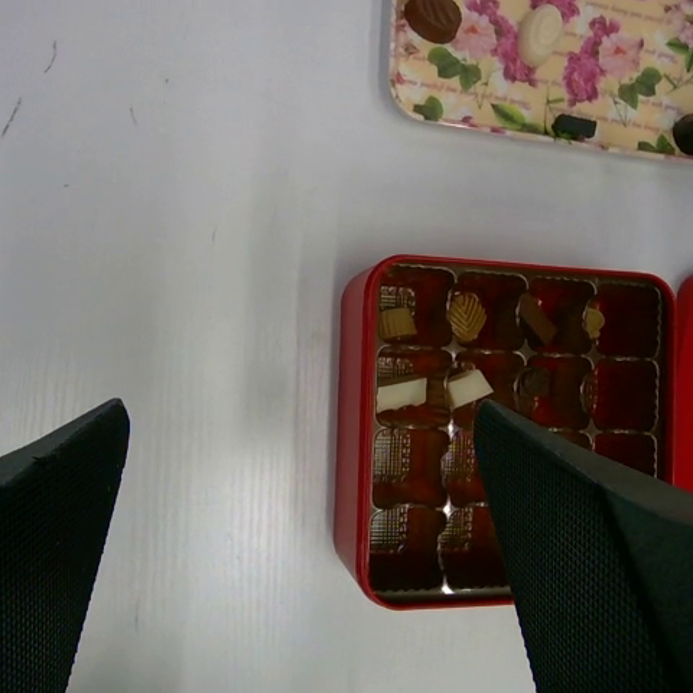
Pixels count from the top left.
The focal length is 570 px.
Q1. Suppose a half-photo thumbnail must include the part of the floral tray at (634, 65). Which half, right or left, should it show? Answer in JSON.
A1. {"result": "right"}

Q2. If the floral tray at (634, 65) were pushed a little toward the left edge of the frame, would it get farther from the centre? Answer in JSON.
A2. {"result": "no"}

